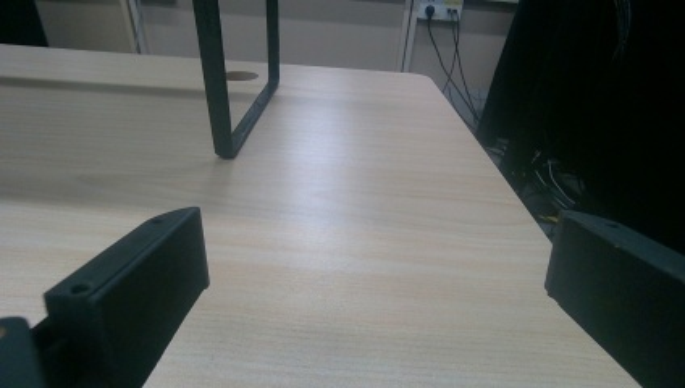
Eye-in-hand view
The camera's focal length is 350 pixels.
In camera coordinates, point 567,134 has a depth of 110.2 centimeters.
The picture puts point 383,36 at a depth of 146.9 centimeters.
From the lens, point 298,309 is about 10.3 centimeters away.
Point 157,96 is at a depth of 25.1 centimeters.
